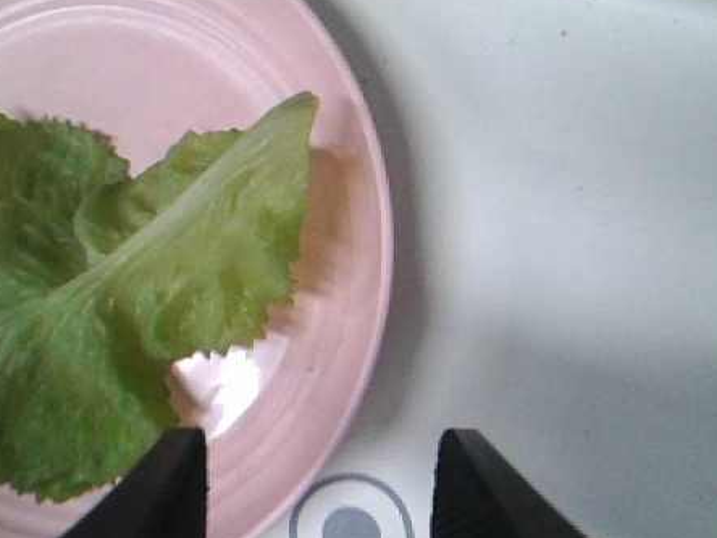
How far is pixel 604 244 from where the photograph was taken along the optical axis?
218mm

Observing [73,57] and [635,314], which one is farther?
[73,57]

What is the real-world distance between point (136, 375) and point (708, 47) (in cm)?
17.4

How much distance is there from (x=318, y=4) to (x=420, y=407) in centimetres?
12.1

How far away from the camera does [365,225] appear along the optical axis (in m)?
0.23

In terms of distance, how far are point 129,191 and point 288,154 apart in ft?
0.19

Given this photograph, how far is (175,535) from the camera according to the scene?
93 millimetres

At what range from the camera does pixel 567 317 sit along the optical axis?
219 mm

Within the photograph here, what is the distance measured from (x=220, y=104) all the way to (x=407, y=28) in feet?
0.20

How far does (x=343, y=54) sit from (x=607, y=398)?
0.398 ft

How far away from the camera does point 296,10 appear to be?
0.765 feet

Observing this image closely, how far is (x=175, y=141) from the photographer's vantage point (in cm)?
24.3

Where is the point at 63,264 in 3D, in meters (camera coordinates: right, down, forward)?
(-0.084, -0.001, 0.224)

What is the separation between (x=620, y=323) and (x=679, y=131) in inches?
2.08

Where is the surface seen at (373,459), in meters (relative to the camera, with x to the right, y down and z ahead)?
(0.004, 0.054, 0.225)

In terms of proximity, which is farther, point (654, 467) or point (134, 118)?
point (134, 118)

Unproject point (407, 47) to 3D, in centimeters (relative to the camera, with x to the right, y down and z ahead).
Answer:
(1.4, -6.3, 23.1)

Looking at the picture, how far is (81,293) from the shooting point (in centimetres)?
21.4

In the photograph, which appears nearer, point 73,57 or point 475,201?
point 475,201

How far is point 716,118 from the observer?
215 millimetres

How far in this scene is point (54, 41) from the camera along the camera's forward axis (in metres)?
0.25
